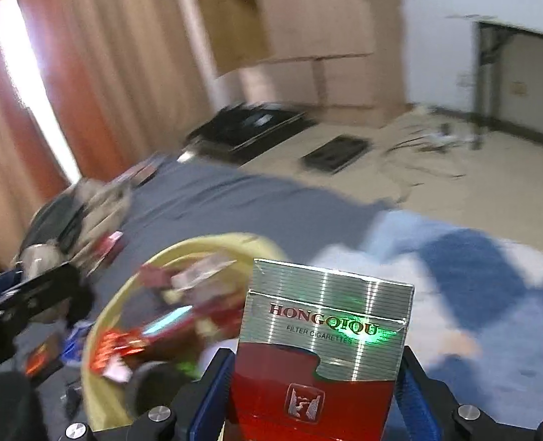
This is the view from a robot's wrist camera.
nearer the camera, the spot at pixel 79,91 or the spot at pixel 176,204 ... the spot at pixel 176,204
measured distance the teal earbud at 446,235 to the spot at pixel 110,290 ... not in frame
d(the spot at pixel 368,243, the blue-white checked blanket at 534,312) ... 18.7 cm
